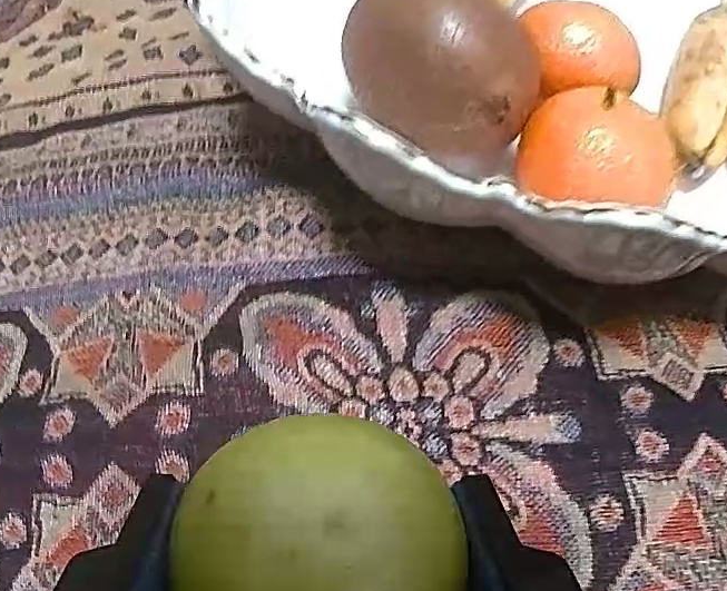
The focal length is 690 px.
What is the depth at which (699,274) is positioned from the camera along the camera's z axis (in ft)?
0.658

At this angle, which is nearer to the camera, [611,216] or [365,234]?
[611,216]

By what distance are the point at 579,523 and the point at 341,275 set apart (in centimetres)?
9.7

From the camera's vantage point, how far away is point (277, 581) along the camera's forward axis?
3.29 inches

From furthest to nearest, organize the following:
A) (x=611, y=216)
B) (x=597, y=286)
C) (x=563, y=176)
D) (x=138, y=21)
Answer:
(x=138, y=21) → (x=597, y=286) → (x=563, y=176) → (x=611, y=216)

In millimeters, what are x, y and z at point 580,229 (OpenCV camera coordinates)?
(45, -14, 137)

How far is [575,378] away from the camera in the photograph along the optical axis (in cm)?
18.2

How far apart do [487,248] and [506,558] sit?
0.419ft

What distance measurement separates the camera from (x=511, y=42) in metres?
0.179

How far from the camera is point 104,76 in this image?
0.256 metres

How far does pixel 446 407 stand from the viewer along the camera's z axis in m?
0.177

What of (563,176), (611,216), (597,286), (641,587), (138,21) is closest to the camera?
(611,216)

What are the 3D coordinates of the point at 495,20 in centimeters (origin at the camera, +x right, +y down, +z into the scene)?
(3.8, -7.7, 17.9)

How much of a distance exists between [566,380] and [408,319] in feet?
0.155

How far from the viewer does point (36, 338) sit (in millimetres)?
187

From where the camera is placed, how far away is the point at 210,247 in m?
0.206

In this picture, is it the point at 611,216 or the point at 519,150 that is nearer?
the point at 611,216

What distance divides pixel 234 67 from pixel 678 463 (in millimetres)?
158

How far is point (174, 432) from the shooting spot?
172mm

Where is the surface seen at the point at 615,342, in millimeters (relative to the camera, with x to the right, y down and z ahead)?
(73, 13, 188)

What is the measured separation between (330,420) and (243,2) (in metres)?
0.149

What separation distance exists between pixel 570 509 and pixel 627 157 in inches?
3.67
